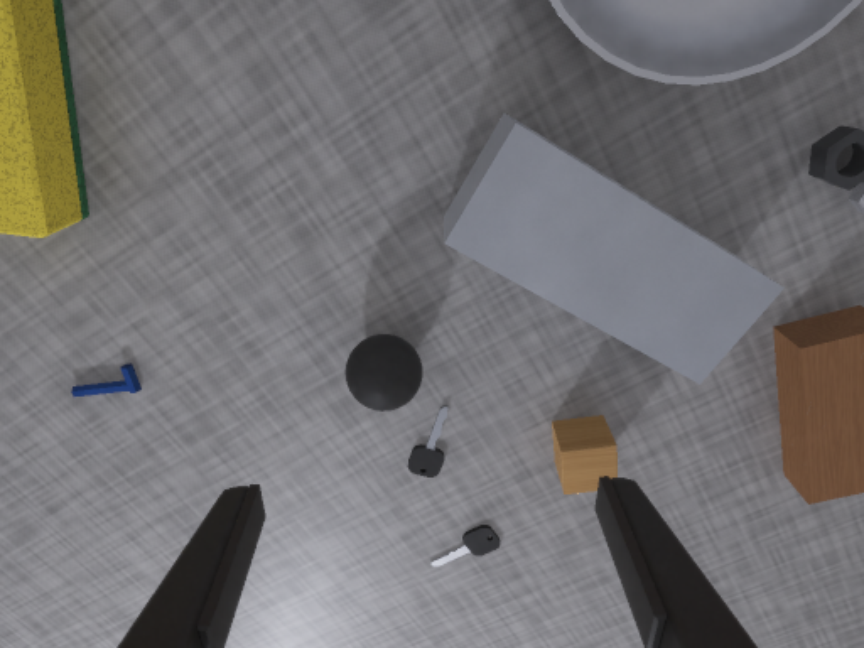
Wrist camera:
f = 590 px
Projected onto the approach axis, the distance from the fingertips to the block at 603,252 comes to 164 mm.
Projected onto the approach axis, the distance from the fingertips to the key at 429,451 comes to 205 mm.
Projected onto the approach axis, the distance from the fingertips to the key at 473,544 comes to 202 mm.
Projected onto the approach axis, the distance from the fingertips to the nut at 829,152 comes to 198 mm.
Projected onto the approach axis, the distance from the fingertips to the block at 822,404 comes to 177 mm.
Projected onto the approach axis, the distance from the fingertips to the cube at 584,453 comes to 176 mm.
